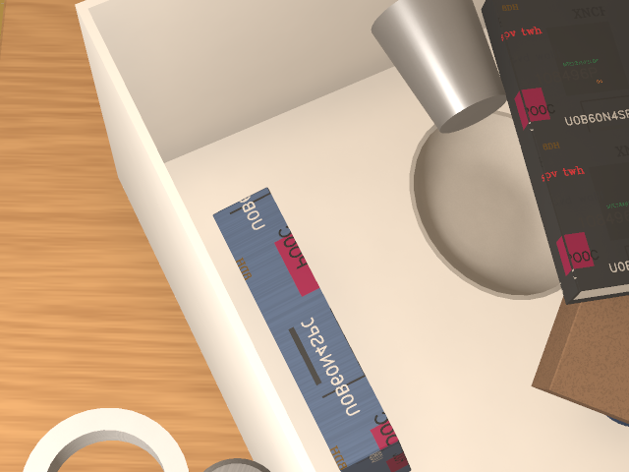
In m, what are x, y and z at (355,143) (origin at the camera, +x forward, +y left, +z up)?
(1.051, -0.028, 0.064)

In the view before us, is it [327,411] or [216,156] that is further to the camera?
[216,156]

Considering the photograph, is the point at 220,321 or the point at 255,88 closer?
the point at 220,321

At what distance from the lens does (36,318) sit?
3.284ft

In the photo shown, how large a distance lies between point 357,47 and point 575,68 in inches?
6.78

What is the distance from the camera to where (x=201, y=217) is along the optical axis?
1028mm

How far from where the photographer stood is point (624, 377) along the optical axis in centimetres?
90.8

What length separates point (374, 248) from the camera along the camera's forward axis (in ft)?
3.346

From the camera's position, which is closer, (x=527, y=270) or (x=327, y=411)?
(x=327, y=411)

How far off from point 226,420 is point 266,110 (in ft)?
0.713

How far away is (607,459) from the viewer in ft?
3.162

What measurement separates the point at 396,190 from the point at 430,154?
91 millimetres

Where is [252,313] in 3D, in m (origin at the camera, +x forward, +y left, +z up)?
(1.001, 0.041, -0.051)

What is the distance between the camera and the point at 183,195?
1.034 metres

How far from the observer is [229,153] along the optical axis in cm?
104.7

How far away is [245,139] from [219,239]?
0.077 metres

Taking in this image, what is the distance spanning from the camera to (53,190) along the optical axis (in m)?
1.038
